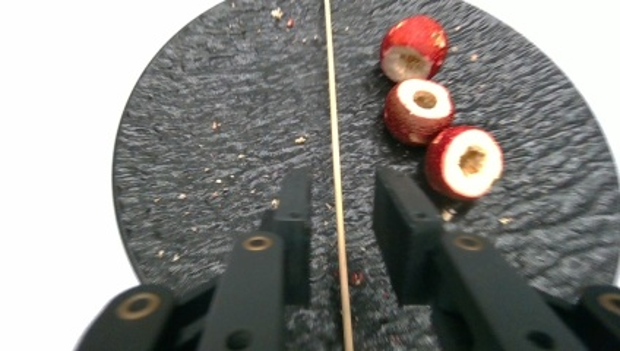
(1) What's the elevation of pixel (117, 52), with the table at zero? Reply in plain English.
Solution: Its height is 0.000 m.
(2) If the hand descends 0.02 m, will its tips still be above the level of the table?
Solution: yes
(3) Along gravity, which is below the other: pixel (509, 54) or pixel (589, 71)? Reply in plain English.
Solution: It's pixel (589, 71).
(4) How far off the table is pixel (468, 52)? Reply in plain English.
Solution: Its height is 0.017 m.
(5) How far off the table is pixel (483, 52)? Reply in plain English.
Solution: Its height is 0.018 m.
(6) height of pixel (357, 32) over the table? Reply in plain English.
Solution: It's 0.016 m up.
